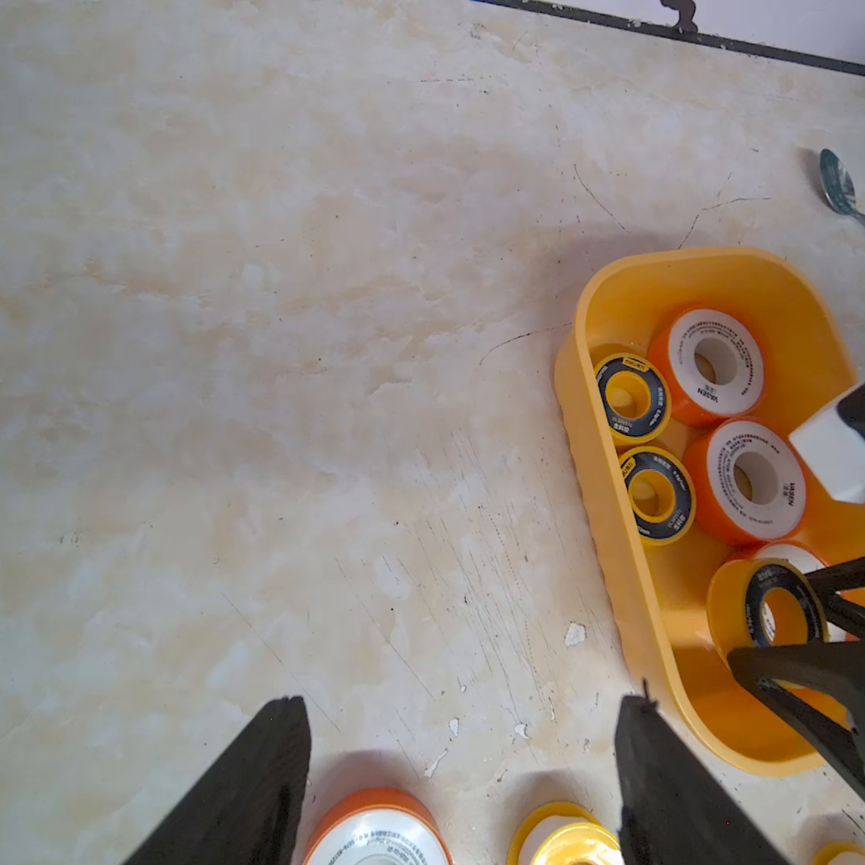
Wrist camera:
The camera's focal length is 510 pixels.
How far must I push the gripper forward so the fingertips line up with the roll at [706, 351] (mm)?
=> 257 mm.
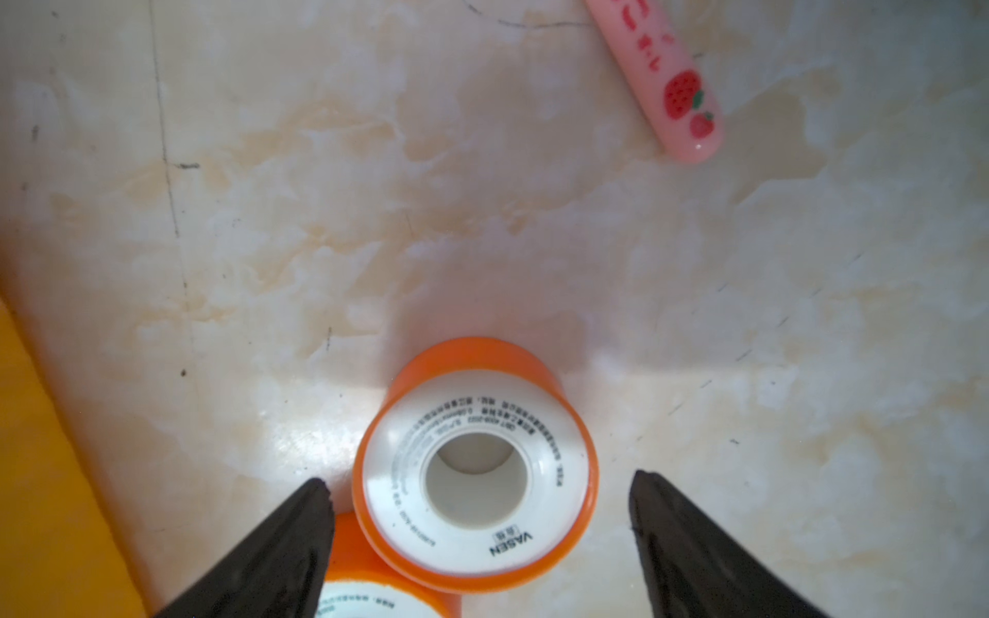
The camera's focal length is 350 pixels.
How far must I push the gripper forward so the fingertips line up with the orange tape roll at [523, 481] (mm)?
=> 10 mm.
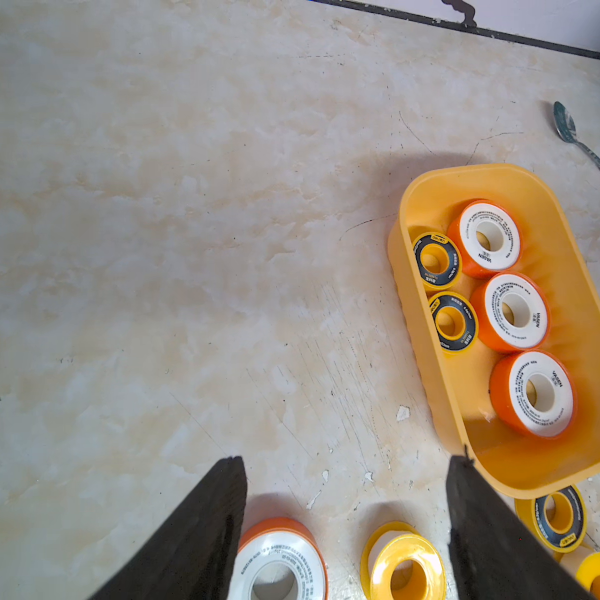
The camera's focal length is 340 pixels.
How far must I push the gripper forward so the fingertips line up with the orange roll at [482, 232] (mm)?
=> 267 mm.
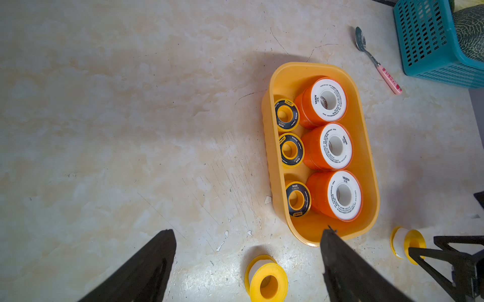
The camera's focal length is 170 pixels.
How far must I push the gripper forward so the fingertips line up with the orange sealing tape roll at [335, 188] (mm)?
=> 134 mm.
